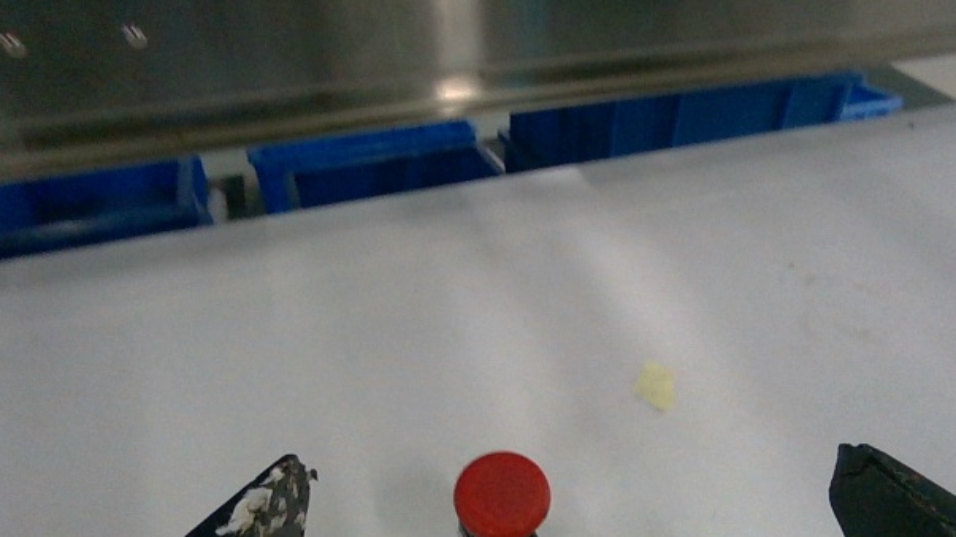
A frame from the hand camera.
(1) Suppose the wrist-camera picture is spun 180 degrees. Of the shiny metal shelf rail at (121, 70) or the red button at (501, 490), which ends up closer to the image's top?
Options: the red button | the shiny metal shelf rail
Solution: the red button
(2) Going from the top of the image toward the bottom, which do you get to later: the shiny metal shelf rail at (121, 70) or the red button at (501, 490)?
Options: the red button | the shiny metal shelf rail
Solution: the red button
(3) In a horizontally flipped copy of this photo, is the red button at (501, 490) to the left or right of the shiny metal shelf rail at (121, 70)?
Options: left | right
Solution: left
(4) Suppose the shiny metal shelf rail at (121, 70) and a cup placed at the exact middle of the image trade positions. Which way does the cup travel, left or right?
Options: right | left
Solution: left
